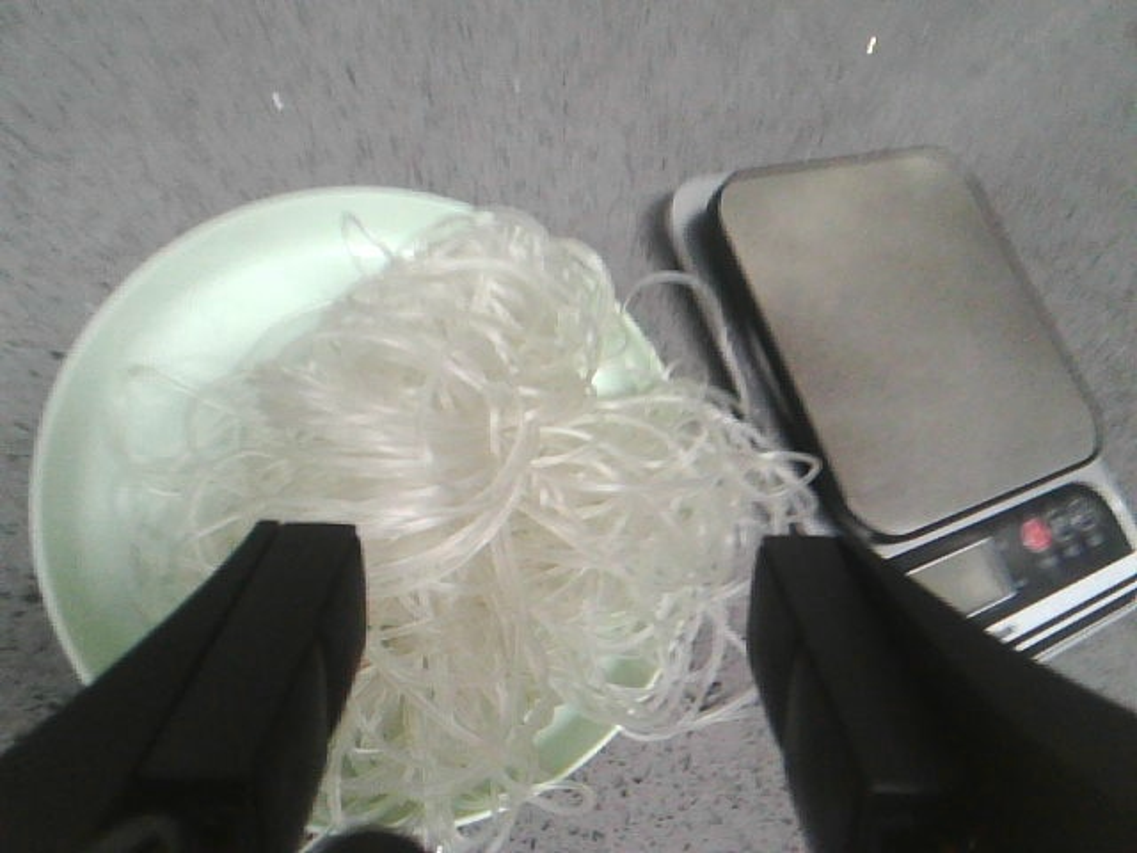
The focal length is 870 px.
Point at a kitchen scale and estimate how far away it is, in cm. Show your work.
Location: (890, 324)
Opposite edges: (795, 166), (1075, 640)
Span in the image = sqrt((1075 - 795)**2 + (640 - 166)**2) = 551 px
Real span ~ 19.8 cm
Distance = focal length * real span / span in the image = 870 * 19.8 / 551 = 31.3 cm
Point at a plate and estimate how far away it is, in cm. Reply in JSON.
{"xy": [196, 310], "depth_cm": 25.7}
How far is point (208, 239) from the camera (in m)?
0.25
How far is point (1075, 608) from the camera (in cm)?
31.8
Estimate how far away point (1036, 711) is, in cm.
7.2
